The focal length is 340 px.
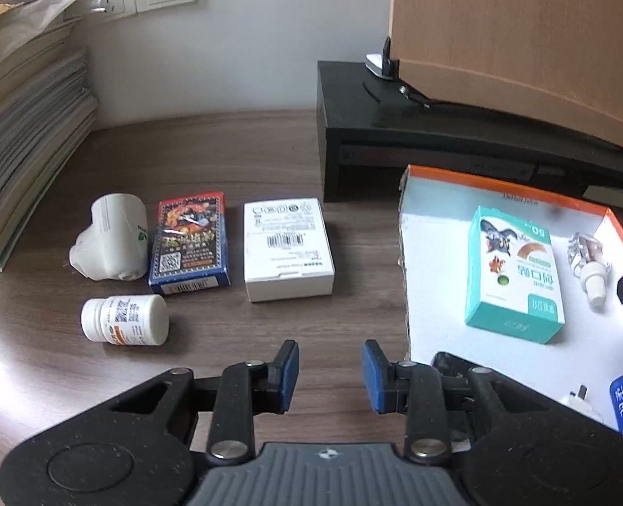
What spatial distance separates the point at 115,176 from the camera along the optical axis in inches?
13.27

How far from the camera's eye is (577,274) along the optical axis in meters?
0.235

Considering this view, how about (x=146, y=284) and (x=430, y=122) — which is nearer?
(x=146, y=284)

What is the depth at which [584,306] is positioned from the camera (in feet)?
0.720

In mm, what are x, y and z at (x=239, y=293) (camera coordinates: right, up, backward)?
(-51, -28, -235)

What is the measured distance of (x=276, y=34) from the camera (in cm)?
36.5

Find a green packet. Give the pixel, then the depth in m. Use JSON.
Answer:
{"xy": [513, 274], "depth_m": 0.205}

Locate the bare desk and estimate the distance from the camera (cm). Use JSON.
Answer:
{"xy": [241, 151], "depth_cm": 36.0}

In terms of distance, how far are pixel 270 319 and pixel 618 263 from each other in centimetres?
32.1

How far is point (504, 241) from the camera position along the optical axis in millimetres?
225

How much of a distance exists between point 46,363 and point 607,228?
51.2 cm

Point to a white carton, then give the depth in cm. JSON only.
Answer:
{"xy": [286, 247], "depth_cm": 23.0}

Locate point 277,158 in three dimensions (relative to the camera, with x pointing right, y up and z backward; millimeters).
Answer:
(-36, 100, -349)

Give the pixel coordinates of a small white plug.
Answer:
[575,401]

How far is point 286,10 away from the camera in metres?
0.342

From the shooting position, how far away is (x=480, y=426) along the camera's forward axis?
0.070 meters

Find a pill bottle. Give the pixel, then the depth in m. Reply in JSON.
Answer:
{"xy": [125, 319], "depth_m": 0.183}

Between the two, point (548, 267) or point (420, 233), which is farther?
point (420, 233)

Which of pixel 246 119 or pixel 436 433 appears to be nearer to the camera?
pixel 436 433

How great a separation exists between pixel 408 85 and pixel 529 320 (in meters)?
0.223

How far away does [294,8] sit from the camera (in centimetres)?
34.0

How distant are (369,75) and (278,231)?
0.731 ft
